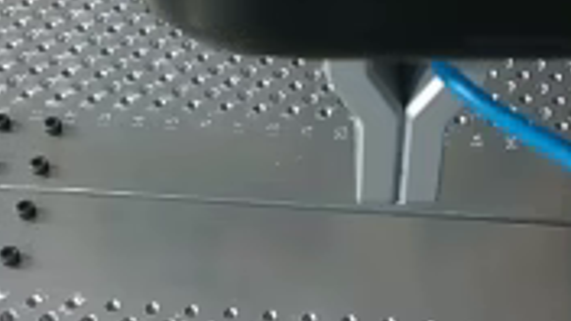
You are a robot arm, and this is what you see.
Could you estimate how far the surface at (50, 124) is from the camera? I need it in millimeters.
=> 581 mm, roughly.
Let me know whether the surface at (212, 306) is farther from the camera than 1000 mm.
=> No.
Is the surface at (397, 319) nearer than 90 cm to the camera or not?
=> Yes.
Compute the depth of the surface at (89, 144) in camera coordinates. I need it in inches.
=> Estimated at 22.5 in.
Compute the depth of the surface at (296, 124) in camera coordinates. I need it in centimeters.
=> It's roughly 57.9 cm from the lens.
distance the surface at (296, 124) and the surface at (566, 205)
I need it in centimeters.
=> They're about 16.0 cm apart.
